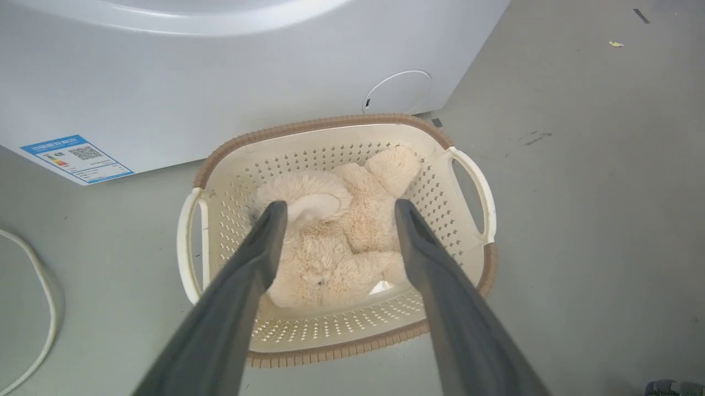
Relative to the camera, the surface at column 512, row 196 sits at a depth of 0.477m.
The surface at column 284, row 119 has a depth from the camera of 0.391m.
From where the picture was taken, the surface at column 240, row 160 is about 0.311m away.
In terms of distance to the camera, between the surface at column 99, row 322 and the surface at column 267, row 331 the larger belongs to the surface at column 99, row 322.
The range from the camera to the surface at column 591, row 268 is 0.435m.
The z-distance from the camera to the surface at column 126, row 75 is 0.257m.
